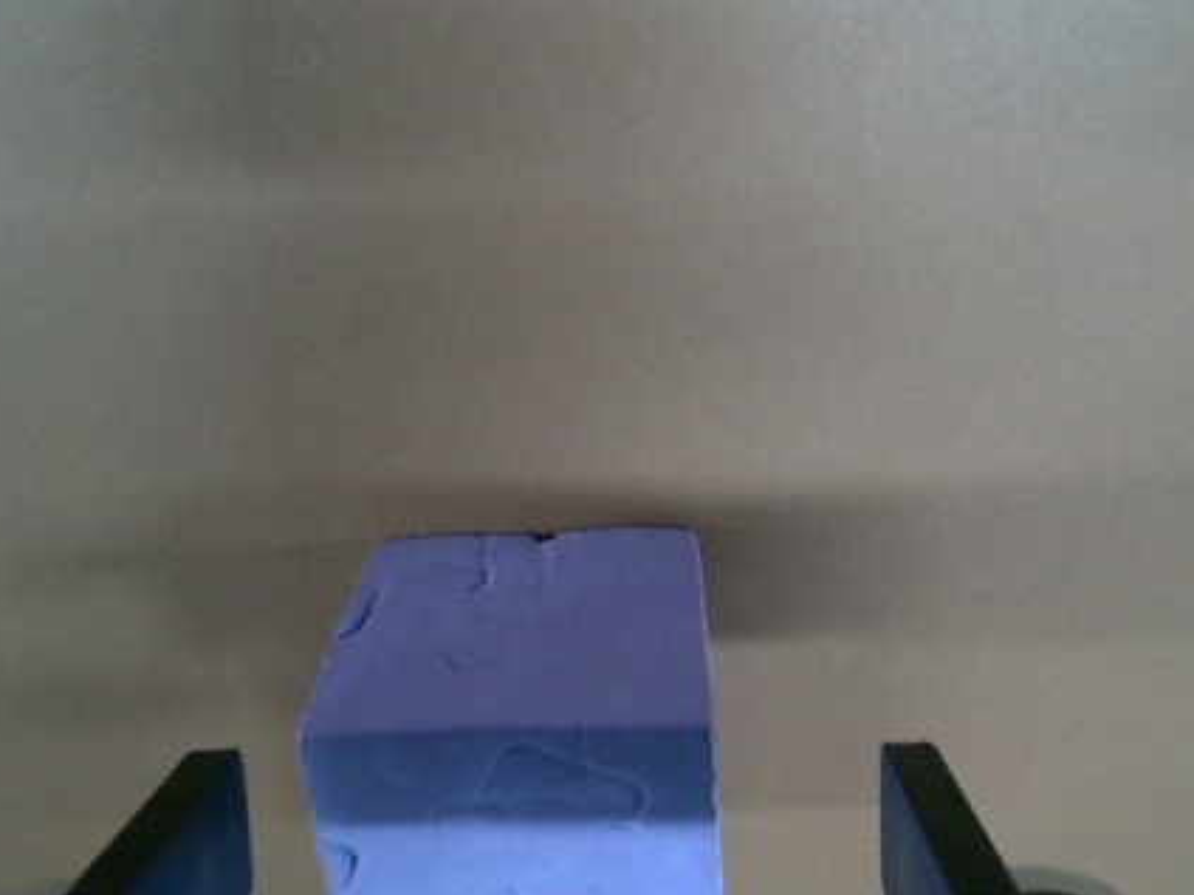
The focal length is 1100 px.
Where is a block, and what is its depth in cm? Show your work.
Position in the image: (523, 811)
Edge pixels: (305, 794), (716, 772)
Size in the image = sqrt((716 - 305)^2 + (794 - 772)^2) = 412 px
True size ≈ 5.4 cm
Distance from the camera = focal length * true size / size in the image = 1100 * 5.4 / 412 = 14.4 cm
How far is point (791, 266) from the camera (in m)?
0.175
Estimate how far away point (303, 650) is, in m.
0.201
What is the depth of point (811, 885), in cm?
22.2
